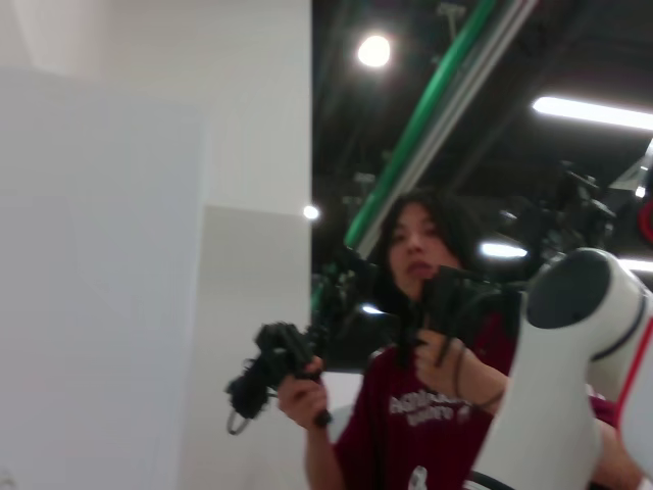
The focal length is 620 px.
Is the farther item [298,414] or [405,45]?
[405,45]

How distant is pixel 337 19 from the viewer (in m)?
4.071

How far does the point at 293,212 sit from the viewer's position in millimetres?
2049

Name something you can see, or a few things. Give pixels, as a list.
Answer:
- person (418,388)

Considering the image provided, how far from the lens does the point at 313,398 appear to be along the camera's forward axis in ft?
3.353

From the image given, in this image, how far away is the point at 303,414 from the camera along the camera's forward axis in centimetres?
102.4

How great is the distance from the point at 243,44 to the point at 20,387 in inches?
70.99

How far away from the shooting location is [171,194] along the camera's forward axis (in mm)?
875

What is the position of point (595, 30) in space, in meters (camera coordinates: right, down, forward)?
(1.787, -1.411, 4.068)

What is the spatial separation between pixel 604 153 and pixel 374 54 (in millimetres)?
2315

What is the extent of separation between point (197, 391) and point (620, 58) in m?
3.873

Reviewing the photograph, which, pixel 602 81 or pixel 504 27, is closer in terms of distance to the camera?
pixel 504 27

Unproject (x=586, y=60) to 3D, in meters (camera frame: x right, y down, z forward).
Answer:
(1.832, -1.285, 4.315)

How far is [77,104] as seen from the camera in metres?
0.895

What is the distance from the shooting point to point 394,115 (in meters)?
4.852

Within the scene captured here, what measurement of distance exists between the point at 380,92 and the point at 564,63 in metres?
1.284

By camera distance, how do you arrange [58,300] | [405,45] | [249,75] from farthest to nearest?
[405,45] > [249,75] > [58,300]

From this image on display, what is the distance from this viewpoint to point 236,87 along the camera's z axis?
2.199 metres
